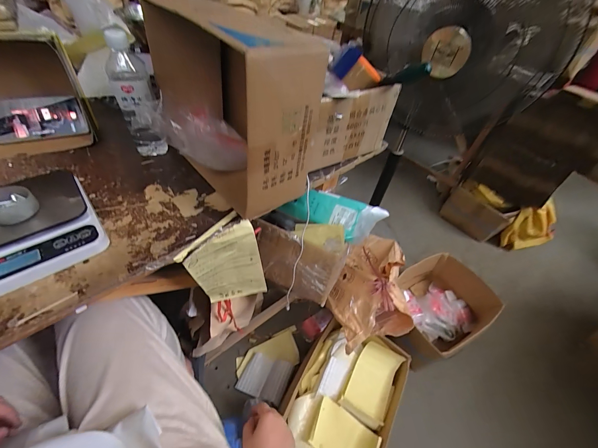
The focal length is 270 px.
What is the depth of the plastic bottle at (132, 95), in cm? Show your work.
Endpoints: (112, 26), (155, 156)
True span ≈ 25.3 cm
Span in pixels = sqrt((155 - 112)^2 + (156 - 26)^2) = 137 px
Distance from the camera = focal length * true span / span in pixels = 270 * 25.3 / 137 = 49.9 cm
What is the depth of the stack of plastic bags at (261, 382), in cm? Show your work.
Endpoints: (242, 372), (285, 389)
True span ≈ 16.9 cm
Span in pixels = sqrt((285 - 242)^2 + (389 - 372)^2) = 46 px
Distance from the camera = focal length * true span / span in pixels = 270 * 16.9 / 46 = 99.2 cm
